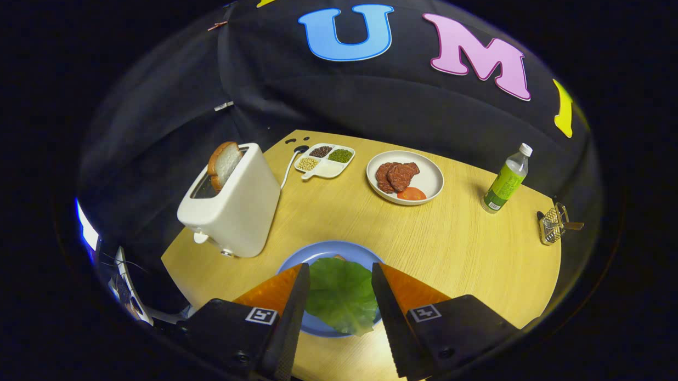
Find the distance between the surface at 445,283 and the camera.
a. 250 mm b. 176 mm
a.
Which one is more in the foreground, the surface at 265,259 or the white plate at 432,177?
a. the surface at 265,259 b. the white plate at 432,177
a.
Distance of the blue plate at 320,252 from the lens?
a. 203 mm b. 313 mm c. 131 mm d. 483 mm
b.
Let me know the depth of the tomato slice at 412,194.
a. 880 mm b. 407 mm c. 1901 mm
b.
